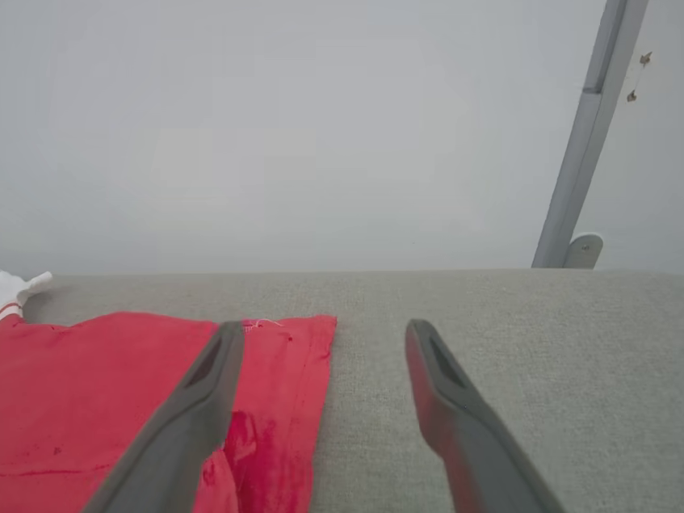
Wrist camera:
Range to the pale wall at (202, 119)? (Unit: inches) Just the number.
17.3
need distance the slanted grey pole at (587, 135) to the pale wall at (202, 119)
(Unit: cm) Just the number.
44.7
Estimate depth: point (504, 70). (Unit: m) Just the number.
0.422
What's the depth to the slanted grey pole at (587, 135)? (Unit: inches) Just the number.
19.0
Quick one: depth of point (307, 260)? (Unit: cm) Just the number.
55.1
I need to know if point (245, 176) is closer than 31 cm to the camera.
No.
